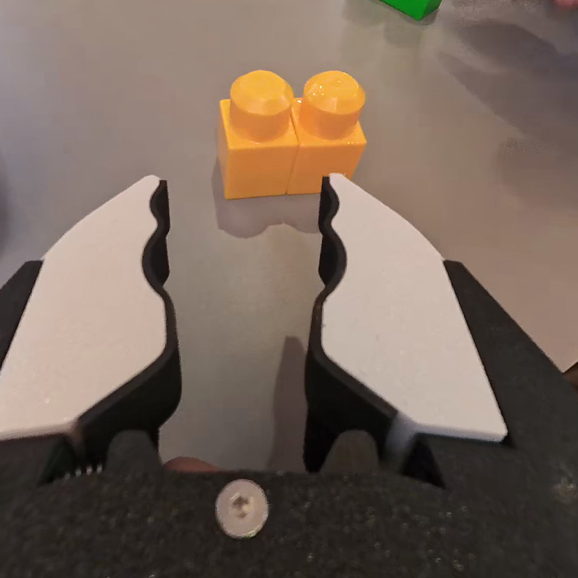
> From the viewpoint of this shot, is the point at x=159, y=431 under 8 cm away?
No
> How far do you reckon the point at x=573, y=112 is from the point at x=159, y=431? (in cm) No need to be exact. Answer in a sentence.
The straight-line distance between the point at x=573, y=112 and the point at x=159, y=431 is 31 cm.
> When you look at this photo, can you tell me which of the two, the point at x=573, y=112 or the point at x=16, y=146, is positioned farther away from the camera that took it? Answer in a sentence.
Of the two, the point at x=573, y=112 and the point at x=16, y=146, the farther is the point at x=573, y=112.
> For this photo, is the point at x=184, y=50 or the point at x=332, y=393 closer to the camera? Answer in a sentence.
Between the point at x=184, y=50 and the point at x=332, y=393, the one that comes first in depth is the point at x=332, y=393.
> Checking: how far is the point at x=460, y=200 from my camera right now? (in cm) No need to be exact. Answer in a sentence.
From the viewpoint of this photo, the point at x=460, y=200 is 23 cm away.
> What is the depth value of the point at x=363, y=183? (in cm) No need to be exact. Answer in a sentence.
The picture puts the point at x=363, y=183 at a depth of 23 cm.
